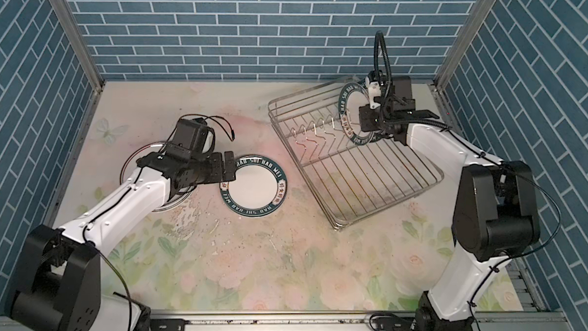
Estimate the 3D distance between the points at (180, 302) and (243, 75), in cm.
72.9
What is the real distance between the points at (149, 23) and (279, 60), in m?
0.425
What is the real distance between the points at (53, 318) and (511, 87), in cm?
108.0
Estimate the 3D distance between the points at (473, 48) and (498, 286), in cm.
66.8
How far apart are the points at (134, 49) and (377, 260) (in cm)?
93.5
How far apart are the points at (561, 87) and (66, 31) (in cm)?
127.8
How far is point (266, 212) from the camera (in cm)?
91.1
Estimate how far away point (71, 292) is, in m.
0.418
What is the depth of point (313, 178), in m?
0.992
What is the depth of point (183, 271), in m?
0.843
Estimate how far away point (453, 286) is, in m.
0.600
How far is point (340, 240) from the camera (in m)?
0.889
